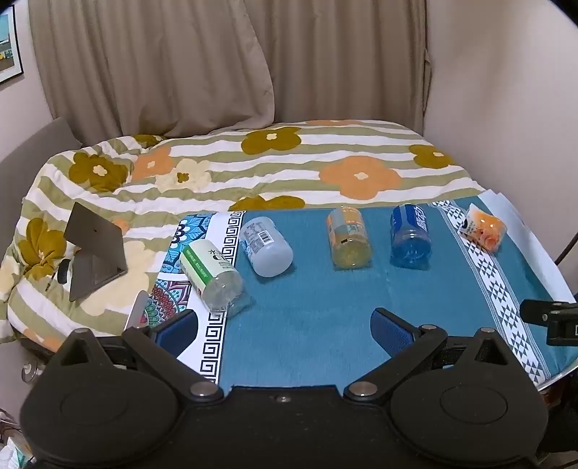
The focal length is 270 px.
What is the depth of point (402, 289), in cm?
36.0
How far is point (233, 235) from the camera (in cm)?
46.3
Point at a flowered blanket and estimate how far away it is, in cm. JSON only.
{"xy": [289, 162], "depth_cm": 98.1}
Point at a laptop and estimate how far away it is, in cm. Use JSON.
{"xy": [94, 249], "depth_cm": 60.7}
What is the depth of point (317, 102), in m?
1.323
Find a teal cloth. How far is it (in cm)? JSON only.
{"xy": [306, 325], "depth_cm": 33.7}
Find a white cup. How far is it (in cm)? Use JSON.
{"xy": [267, 246], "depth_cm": 35.7}
